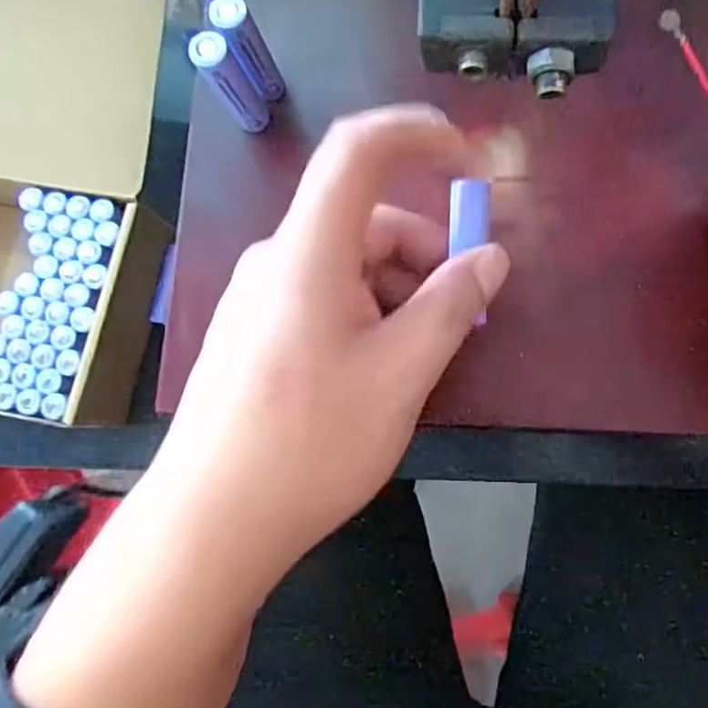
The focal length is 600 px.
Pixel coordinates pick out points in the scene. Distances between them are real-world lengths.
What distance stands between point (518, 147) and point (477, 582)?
2.922 ft

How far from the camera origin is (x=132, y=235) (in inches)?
14.02

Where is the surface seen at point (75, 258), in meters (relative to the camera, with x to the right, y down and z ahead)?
(-0.156, -0.055, 0.363)

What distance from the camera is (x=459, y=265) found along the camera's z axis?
0.624 ft

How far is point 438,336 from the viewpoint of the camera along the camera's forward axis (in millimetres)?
187

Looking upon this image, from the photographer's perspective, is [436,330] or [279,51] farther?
[279,51]

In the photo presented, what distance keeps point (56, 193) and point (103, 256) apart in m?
0.050

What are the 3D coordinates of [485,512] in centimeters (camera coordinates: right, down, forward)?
(22.8, 27.0, 102.8)

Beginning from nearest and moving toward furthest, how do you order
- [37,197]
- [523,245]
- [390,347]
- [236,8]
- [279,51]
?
[390,347] < [236,8] < [523,245] < [279,51] < [37,197]

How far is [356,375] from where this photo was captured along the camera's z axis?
0.573 feet

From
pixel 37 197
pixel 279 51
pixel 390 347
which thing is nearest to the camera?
pixel 390 347

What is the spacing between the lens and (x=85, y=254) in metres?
0.361

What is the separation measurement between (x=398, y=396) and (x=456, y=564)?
2.961 feet

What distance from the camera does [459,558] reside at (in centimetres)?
100.6

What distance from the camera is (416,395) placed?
185 mm

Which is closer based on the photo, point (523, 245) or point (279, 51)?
point (523, 245)

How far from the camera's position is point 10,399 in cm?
35.6

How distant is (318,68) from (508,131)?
147 mm

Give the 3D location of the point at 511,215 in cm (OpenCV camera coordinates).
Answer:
(6.7, -5.9, 24.6)

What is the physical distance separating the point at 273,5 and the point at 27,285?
0.677ft

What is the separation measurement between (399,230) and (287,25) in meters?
0.191

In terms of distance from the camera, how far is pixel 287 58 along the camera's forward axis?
336mm
